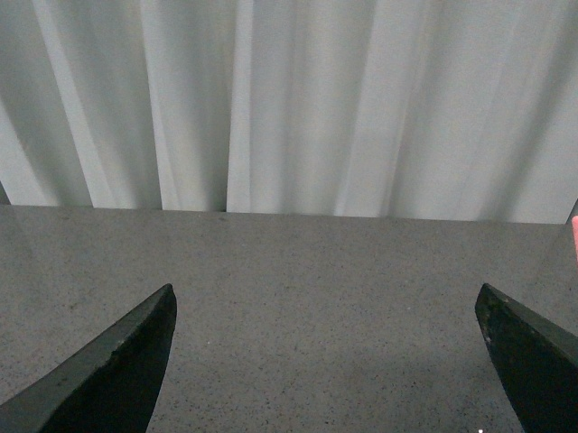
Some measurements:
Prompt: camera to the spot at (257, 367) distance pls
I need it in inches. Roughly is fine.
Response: ~15 in

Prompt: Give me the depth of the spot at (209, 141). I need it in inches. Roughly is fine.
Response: ~24 in

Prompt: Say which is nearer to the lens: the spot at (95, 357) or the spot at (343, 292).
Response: the spot at (95, 357)

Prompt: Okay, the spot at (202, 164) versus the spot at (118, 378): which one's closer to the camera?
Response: the spot at (118, 378)

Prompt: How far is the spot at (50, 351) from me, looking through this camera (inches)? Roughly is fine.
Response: ~16 in

